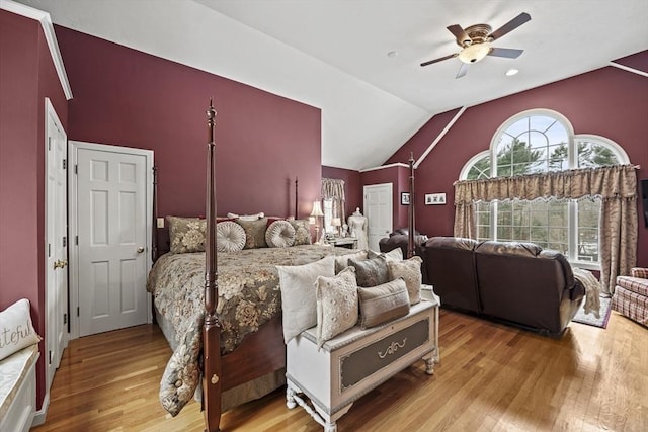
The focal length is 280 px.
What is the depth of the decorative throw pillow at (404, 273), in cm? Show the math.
Opposite edges: (413, 256), (413, 305)
Actual size ≈ 37.2 cm
Apparent size = 305 - 256 = 49 px
Distance from the camera = focal length · actual size / apparent size = 280 · 37.2 / 49 = 212.6 cm
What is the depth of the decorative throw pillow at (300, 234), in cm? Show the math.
Opposite edges: (298, 219), (303, 244)
Actual size ≈ 34.2 cm
Apparent size = √((303 - 298)² + (244 - 219)²) = 25 px
Distance from the camera = focal length · actual size / apparent size = 280 · 34.2 / 25 = 383.0 cm
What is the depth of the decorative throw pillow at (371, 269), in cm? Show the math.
Opposite edges: (347, 264), (386, 264)
Actual size ≈ 27.9 cm
Apparent size = 386 - 347 = 39 px
Distance from the camera = focal length · actual size / apparent size = 280 · 27.9 / 39 = 200.3 cm
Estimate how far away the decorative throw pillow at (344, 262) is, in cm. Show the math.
Opposite edges: (335, 268), (366, 251)
Actual size ≈ 25.8 cm
Apparent size = √((366 - 335)² + (268 - 251)²) = 35 px
Distance from the camera = focal length · actual size / apparent size = 280 · 25.8 / 35 = 206.4 cm
